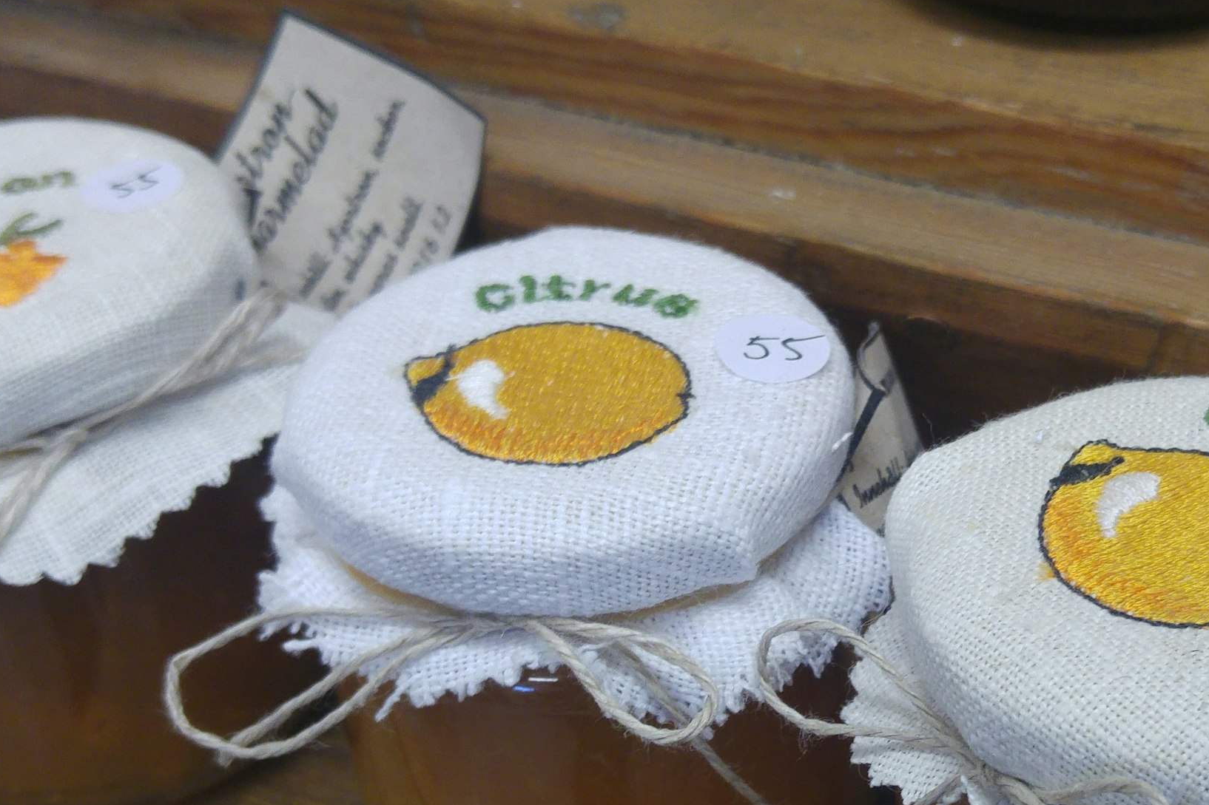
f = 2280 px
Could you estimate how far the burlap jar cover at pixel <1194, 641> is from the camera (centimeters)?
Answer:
27.2 cm
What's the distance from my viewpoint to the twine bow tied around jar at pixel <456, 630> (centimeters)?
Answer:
31.1 cm
